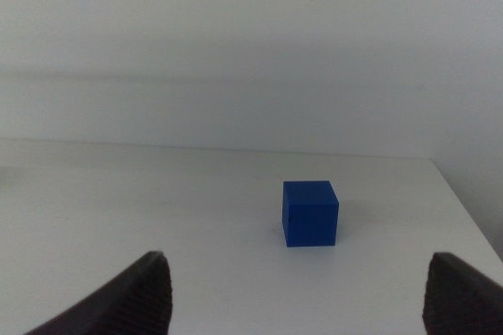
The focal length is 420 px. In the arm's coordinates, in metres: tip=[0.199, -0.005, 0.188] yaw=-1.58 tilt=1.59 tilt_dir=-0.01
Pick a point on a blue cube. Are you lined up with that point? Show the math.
Blue cube: at (308, 213)
Spot straight below the gripper: below the image
Error right in the image ≈ 0.023 m
Error up in the image ≈ 0.276 m
Image right, in the arm's axes = (cos(yaw), sin(yaw)) = (cos(-1.58), sin(-1.58)) = (-0.009, -1.000)
Image up, in the arm's axes = (-sin(yaw), cos(yaw)) = (1.000, -0.009)
Move = error right · image right + error up · image up = 0.023 · (-0.009, -1.000) + 0.276 · (1.000, -0.009) = (0.276, -0.025) m
Target = tip + move = (0.199, -0.005) + (0.276, -0.025) = (0.475, -0.030) m
Length of the move = √(0.276² + (-0.025)²) = 0.277 m
Lined up (within 0.02 m)? 0.277 ≥ 0.02, so no
